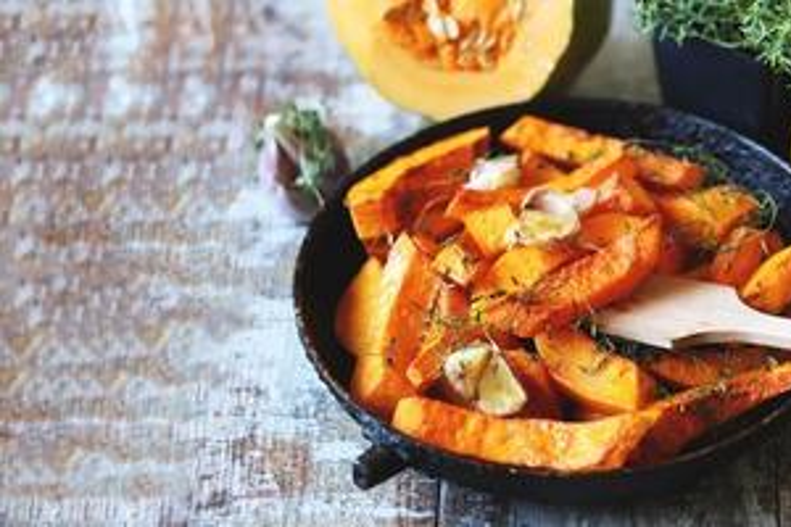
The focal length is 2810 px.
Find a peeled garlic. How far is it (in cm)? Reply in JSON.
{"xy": [549, 217], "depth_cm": 125.0}
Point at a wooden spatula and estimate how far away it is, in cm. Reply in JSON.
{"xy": [750, 325], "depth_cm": 122.8}
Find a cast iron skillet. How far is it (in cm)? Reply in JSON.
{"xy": [605, 117], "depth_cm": 136.6}
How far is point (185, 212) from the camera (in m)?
1.389
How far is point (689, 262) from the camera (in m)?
1.284
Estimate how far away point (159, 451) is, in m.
1.277
